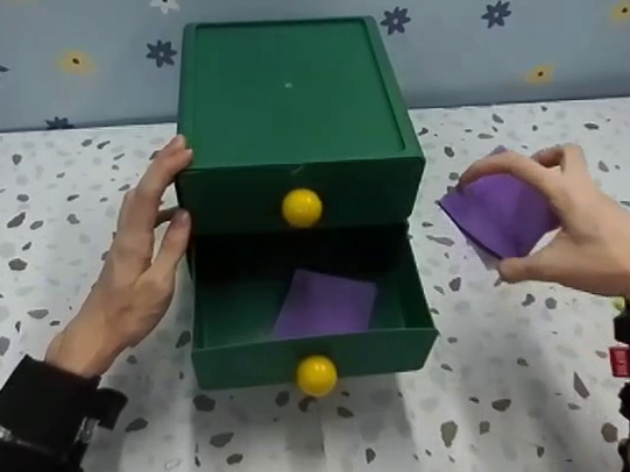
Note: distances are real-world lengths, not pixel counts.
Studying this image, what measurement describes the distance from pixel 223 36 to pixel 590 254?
357 millimetres

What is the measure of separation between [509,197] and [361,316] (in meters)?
0.152

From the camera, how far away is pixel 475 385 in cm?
58.7

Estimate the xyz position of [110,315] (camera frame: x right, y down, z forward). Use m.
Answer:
(-0.148, 0.058, 0.440)

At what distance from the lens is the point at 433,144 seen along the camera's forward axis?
0.806m

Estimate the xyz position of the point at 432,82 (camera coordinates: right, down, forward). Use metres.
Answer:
(0.158, -0.208, 0.831)

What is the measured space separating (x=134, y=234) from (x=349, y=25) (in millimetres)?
290

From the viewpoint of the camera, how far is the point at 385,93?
1.657 ft

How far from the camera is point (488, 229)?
1.559ft

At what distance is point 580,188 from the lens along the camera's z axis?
1.381 ft

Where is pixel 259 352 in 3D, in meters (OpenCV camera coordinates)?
(-0.043, 0.088, 0.471)

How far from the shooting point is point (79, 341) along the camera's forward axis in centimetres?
43.6

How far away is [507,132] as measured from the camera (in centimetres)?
83.0

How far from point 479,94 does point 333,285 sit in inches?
18.02

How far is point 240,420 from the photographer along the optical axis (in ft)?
1.810

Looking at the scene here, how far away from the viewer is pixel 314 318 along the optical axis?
51.8 centimetres
